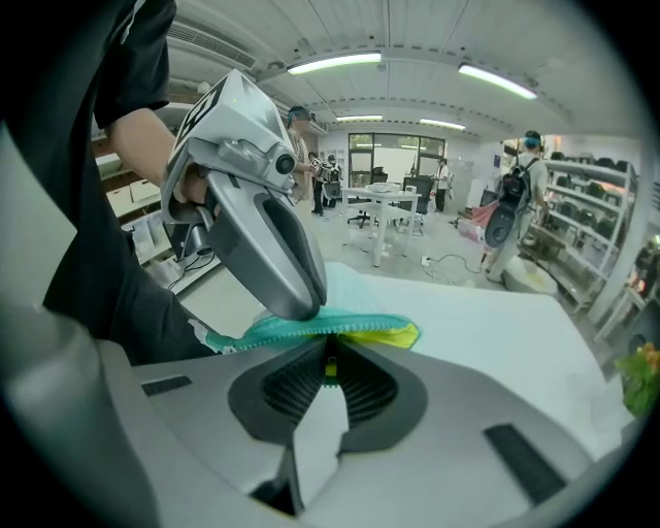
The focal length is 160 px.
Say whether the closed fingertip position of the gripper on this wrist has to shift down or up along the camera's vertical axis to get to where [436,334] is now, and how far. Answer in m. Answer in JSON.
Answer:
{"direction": "down", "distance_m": 0.055}

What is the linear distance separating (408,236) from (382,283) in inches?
71.70

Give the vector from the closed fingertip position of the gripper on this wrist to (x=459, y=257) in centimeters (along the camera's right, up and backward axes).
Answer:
(182.0, 12.3, -176.6)

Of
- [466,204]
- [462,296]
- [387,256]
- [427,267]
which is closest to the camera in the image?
[462,296]

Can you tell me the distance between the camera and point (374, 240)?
2.45m

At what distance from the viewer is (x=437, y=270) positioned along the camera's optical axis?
1635 mm

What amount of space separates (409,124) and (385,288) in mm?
6178

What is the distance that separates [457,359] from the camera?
15.6cm

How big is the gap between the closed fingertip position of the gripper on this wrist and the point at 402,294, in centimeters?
21.8

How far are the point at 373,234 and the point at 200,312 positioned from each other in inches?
105.53

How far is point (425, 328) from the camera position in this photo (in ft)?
0.68

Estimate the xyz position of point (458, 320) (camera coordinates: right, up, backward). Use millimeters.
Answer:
(210, -97, -210)

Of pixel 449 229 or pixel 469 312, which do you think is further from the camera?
pixel 449 229

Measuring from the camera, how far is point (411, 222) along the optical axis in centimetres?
171.4

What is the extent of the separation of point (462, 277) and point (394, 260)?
0.84 metres

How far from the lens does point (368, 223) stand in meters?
3.20

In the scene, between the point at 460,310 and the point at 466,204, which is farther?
the point at 466,204

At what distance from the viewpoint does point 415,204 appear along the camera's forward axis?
1.57 m

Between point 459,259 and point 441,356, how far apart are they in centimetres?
233.6

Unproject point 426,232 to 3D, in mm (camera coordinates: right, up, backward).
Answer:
(1827, 577, -2748)

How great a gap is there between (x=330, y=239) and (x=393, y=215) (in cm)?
123.0

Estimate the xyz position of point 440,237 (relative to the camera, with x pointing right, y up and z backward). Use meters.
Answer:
(1.974, 0.446, -2.499)

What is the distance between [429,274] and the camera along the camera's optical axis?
1.58 metres

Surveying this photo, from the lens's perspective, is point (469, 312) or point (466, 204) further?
point (466, 204)

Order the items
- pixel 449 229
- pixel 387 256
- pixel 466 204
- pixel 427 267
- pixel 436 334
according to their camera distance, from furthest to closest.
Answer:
1. pixel 466 204
2. pixel 449 229
3. pixel 387 256
4. pixel 427 267
5. pixel 436 334

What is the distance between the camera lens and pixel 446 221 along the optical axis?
11.482 feet
